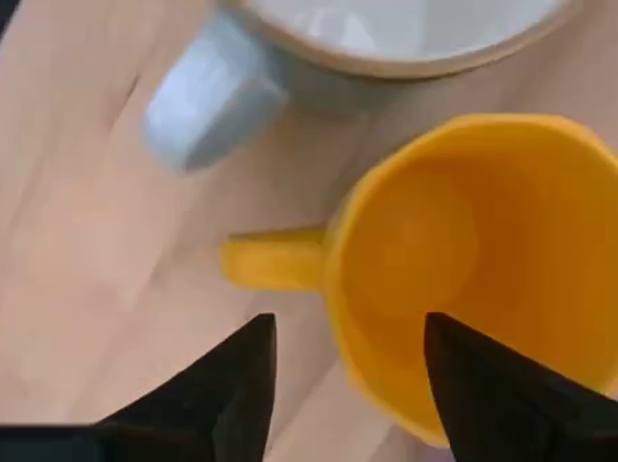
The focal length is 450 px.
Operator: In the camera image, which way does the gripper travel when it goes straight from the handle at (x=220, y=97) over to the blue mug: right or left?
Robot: Right
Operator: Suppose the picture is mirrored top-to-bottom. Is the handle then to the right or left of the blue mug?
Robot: Left
